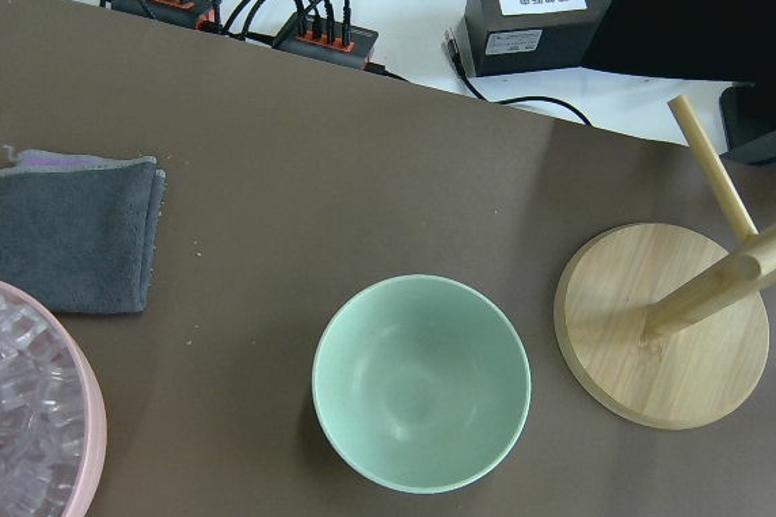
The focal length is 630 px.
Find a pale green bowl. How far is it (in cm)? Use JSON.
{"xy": [422, 368], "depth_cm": 43.2}
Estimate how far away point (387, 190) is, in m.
0.49
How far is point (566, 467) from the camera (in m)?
0.42
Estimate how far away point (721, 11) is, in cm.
42.2
